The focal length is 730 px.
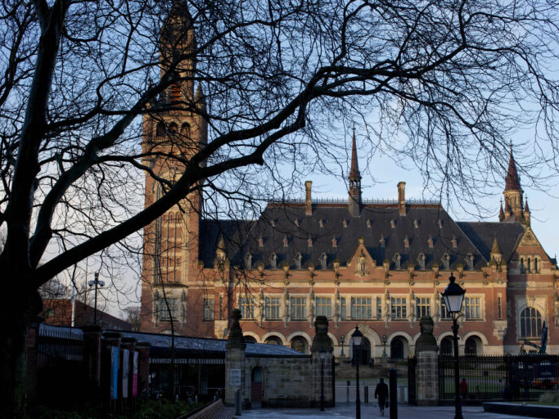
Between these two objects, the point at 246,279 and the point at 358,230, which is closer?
the point at 246,279

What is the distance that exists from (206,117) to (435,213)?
51.4 metres

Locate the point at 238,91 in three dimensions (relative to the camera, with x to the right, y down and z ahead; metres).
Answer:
(-0.52, -1.49, 9.24)

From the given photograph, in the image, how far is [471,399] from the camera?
28.2m

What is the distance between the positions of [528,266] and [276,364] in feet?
131

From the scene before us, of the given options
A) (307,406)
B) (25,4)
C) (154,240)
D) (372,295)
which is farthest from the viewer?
(372,295)

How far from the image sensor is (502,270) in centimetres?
6014

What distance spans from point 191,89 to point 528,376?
68.8 feet

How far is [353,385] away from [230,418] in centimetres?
3199

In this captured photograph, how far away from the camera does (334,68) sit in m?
8.54

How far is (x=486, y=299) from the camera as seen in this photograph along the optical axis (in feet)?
197

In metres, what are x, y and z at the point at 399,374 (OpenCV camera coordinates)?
(8.12, 11.13, 49.26)

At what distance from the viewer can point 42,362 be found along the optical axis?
38.1ft

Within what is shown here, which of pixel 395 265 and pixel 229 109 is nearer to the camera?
pixel 229 109

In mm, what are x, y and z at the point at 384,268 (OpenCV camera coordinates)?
(8595, 4801, 59914)

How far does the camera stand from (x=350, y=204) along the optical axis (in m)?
63.6

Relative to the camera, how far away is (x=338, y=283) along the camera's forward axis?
59859 mm

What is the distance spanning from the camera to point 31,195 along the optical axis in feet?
28.9

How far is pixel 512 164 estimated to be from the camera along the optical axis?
9.25 meters

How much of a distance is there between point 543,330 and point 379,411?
95.2ft

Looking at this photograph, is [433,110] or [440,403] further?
[440,403]

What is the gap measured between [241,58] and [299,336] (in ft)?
171

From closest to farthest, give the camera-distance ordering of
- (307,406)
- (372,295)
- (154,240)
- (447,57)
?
(447,57)
(154,240)
(307,406)
(372,295)
